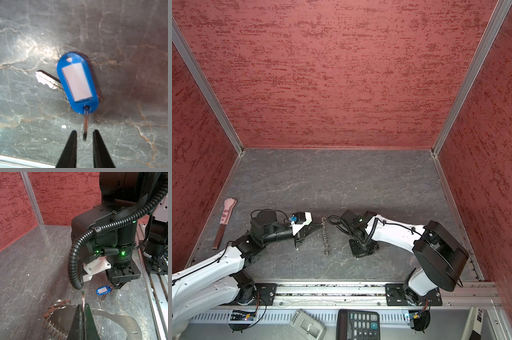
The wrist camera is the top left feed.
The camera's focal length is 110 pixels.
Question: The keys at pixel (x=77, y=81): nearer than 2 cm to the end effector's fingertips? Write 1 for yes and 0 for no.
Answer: 0

